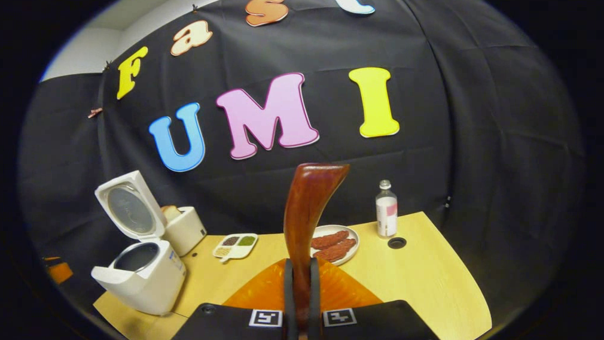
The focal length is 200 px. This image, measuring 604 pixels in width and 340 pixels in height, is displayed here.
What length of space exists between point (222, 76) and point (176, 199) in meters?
0.67

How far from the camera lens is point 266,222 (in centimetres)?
79.3

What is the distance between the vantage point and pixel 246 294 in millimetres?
82

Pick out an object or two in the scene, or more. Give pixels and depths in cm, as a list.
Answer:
- toaster (184, 228): 63.6 cm
- bottle (386, 209): 46.8 cm

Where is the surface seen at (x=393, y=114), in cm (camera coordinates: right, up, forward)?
(34.8, 23.9, 64.2)

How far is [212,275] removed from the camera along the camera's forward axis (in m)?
0.47

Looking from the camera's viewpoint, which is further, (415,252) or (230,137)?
(230,137)

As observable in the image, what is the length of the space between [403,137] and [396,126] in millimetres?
56

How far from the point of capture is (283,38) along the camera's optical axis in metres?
0.59

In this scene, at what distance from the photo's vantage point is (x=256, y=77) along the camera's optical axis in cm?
63.9

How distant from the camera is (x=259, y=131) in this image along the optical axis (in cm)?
69.5

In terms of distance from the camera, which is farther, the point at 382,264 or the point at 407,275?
the point at 382,264

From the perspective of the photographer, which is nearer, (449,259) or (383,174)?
(449,259)

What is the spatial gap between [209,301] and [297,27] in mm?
1113

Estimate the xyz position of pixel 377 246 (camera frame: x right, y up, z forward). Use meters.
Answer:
(0.210, -0.241, 0.464)

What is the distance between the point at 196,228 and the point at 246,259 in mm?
322

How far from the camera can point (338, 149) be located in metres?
0.69

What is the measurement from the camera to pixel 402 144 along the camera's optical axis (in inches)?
26.18
